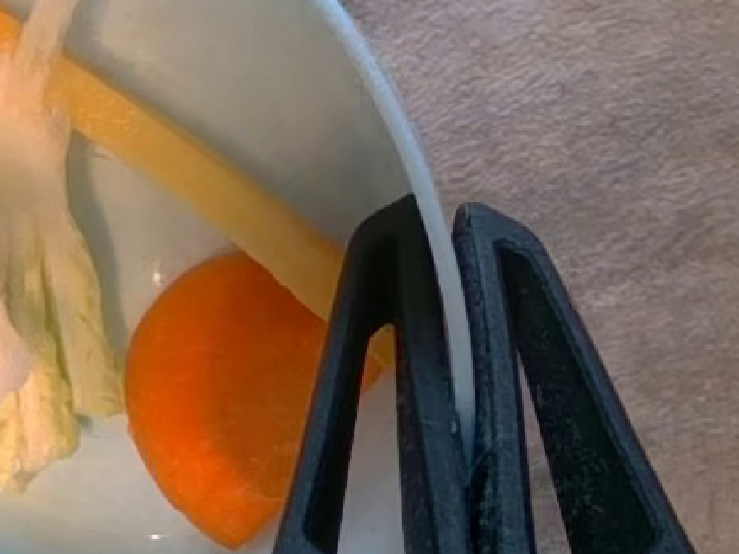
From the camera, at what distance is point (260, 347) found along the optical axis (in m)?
0.146

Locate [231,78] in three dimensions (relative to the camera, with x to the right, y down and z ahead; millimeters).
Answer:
(-18, -26, 141)

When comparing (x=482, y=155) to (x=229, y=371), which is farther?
(x=482, y=155)

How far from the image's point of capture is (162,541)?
0.543 ft

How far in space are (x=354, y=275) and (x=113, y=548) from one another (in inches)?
2.90

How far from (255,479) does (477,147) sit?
639 millimetres

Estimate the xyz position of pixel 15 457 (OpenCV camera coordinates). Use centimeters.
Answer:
(-5.0, 2.6, 15.3)

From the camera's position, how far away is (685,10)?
2.470ft

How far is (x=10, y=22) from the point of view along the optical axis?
14.2 centimetres

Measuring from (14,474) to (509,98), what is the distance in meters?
0.646

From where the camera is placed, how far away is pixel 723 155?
29.16 inches

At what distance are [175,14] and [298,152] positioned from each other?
0.024m

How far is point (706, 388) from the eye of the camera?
2.525ft

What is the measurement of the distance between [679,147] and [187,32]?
25.60 inches

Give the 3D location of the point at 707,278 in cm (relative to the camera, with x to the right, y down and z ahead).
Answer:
(23.6, 0.1, 75.6)

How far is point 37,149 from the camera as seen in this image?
0.475 feet

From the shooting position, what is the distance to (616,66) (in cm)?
75.7

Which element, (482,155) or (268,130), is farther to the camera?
(482,155)

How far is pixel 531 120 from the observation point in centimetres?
76.5
